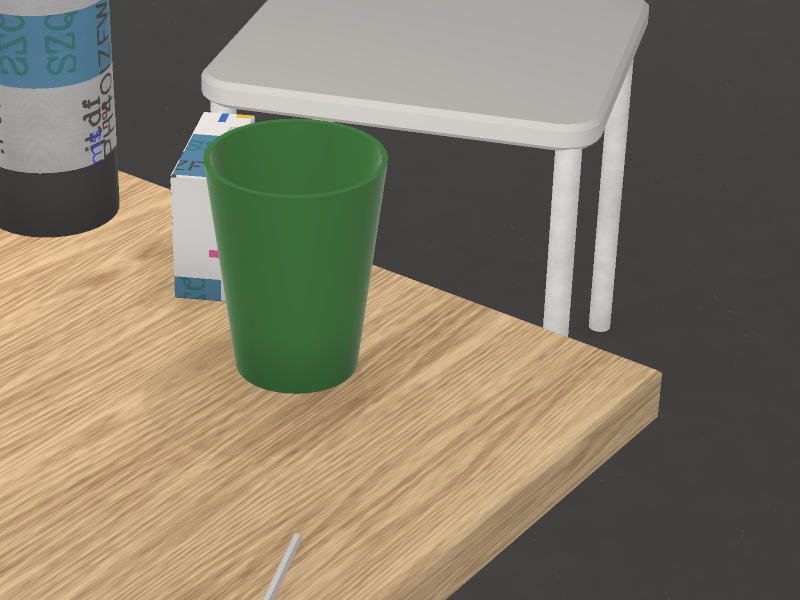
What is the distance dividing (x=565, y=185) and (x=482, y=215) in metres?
0.800

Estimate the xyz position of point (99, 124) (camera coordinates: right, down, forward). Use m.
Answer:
(-0.166, -0.097, 1.077)

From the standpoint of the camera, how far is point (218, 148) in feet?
3.079

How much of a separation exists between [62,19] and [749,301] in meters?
1.733

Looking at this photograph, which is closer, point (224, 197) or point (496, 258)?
point (224, 197)

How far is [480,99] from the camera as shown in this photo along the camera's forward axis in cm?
205.7

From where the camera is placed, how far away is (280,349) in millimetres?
939

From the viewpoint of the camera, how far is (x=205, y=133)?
1.044 metres

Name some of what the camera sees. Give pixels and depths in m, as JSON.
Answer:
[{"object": "cup", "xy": [296, 246], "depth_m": 0.903}]

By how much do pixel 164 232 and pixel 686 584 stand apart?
44.68 inches

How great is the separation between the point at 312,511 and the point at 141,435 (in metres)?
0.102

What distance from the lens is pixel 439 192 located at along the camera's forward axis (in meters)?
2.899

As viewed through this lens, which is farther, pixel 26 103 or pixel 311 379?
pixel 26 103

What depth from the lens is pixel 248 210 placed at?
2.944 ft

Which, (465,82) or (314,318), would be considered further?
(465,82)

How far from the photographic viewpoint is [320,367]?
3.111 feet

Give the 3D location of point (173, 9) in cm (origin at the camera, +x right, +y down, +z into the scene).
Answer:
(-41.0, -52.6, 352.4)

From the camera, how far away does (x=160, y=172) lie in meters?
2.937
